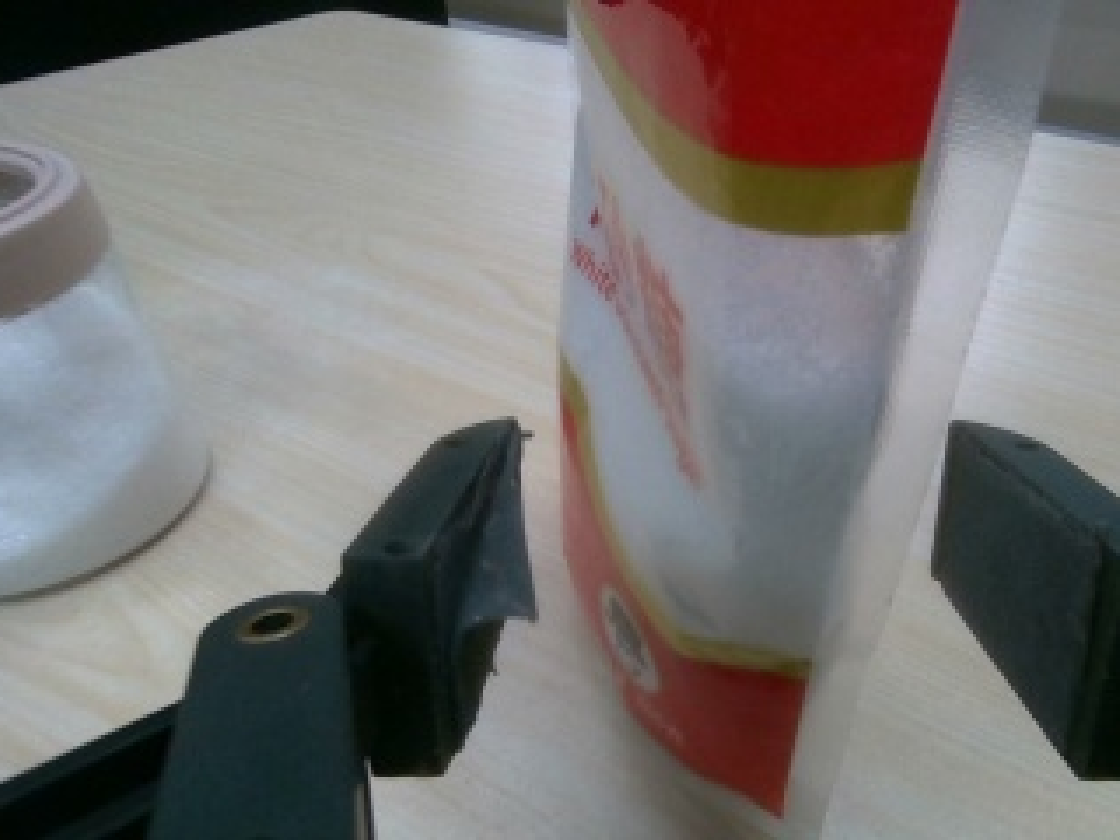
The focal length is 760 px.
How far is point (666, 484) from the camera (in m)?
0.112
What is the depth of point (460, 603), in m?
0.075
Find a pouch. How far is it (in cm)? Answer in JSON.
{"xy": [761, 351], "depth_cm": 8.0}
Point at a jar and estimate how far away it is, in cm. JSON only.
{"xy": [26, 383], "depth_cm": 16.7}
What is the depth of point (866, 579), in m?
0.098
